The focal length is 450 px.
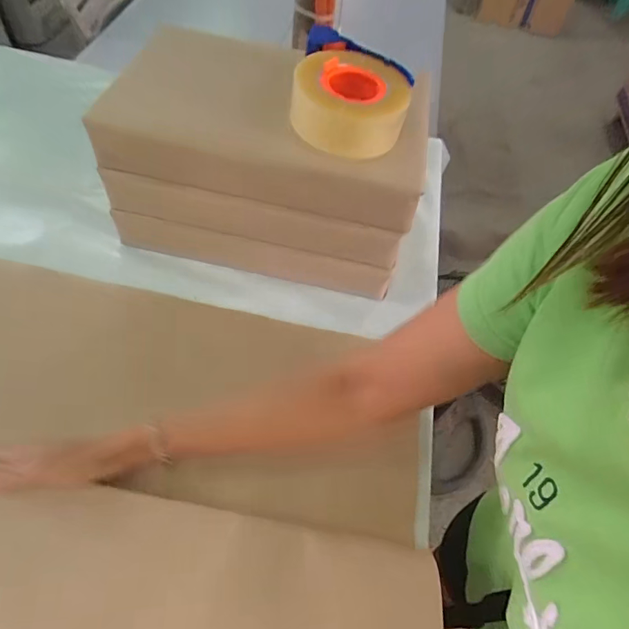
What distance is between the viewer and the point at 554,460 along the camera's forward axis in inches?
9.67

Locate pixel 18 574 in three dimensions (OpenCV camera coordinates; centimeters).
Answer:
(-23.9, 21.0, 35.8)

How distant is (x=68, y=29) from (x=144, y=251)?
1.443m

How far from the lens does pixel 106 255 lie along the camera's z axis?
611 mm

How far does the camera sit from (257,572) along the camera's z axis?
0.368 metres

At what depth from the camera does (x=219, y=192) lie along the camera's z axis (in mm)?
530

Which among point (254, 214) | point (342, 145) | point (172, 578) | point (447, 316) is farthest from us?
point (254, 214)

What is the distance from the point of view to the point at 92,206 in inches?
25.29

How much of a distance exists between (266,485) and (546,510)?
11.61 inches

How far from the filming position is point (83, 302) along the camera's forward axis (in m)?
0.549

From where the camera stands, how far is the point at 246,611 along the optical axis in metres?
0.351

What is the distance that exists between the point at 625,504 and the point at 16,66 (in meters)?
1.033

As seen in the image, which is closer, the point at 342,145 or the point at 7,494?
the point at 7,494

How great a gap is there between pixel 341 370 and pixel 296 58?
45.6cm

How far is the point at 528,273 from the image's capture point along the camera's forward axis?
0.270 metres

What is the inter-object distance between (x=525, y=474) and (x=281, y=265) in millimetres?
408

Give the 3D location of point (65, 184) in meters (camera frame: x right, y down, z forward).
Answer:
(-0.360, -0.189, 0.647)

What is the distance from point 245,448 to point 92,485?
138 mm

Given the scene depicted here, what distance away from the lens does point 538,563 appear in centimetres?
26.8

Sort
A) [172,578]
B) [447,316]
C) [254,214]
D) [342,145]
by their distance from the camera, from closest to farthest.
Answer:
1. [447,316]
2. [172,578]
3. [342,145]
4. [254,214]

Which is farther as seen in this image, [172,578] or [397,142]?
[397,142]

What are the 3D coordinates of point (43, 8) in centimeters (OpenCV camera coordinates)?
(-89.1, -100.8, 147.6)

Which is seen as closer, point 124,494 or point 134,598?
point 134,598
